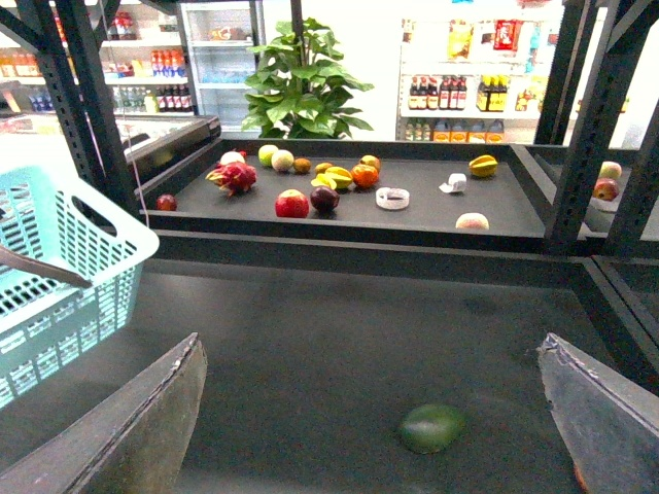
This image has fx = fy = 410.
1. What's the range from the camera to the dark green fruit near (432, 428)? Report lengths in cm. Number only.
53.0
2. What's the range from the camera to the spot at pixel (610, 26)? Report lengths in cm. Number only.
63.6
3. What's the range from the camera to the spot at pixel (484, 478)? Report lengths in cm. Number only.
51.0
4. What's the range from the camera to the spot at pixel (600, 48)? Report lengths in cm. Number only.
65.7
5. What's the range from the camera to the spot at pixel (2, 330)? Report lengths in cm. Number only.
40.3
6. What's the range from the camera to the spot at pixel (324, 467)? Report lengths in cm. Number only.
53.1
